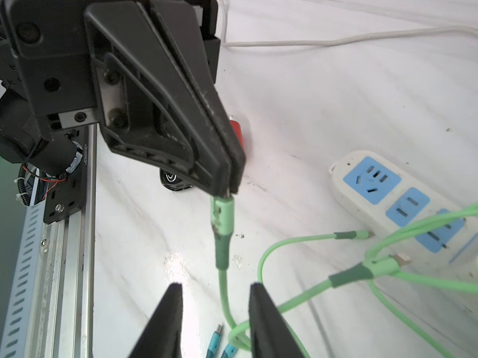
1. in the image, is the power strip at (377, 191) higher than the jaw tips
yes
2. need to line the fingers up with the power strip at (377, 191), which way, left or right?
right
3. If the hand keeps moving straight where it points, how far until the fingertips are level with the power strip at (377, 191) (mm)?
roughly 125 millimeters
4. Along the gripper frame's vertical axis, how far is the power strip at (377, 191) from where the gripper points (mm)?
down: 37 millimeters
